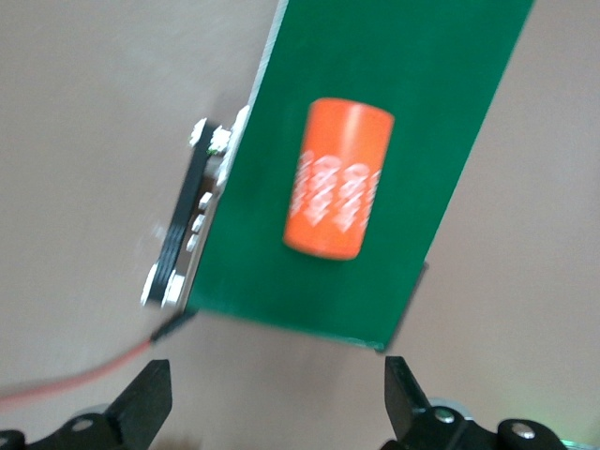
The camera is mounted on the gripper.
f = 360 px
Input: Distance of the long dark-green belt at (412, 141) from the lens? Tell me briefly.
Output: Roughly 23.2 centimetres.
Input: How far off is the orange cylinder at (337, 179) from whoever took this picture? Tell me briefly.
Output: Roughly 20.7 centimetres from the viewpoint.
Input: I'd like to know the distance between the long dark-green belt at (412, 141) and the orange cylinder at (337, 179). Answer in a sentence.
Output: It's about 6.3 centimetres.
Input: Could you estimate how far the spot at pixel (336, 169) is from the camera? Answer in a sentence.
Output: I'd say 20.7 centimetres.
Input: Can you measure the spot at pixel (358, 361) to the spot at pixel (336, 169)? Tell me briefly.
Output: About 22.2 centimetres apart.
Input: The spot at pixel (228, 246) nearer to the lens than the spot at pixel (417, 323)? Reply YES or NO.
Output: YES
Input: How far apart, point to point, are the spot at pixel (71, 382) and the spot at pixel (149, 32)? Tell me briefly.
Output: Best guess: 28.4 centimetres.
